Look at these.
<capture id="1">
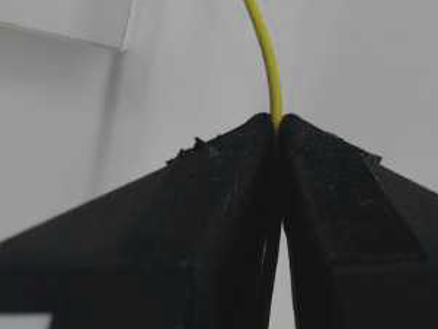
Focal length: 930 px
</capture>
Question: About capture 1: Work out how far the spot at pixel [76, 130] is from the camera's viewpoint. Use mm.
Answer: 214 millimetres.

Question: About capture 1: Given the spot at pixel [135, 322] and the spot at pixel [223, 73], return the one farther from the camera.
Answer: The spot at pixel [223, 73].

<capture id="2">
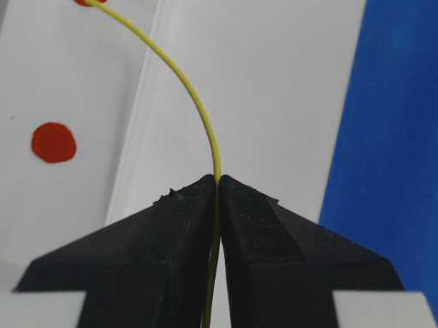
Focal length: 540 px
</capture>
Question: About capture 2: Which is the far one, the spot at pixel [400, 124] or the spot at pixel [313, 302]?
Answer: The spot at pixel [400, 124].

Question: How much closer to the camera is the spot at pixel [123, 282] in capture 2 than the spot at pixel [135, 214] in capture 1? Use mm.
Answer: 23 millimetres.

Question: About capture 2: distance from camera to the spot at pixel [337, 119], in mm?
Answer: 240 millimetres.

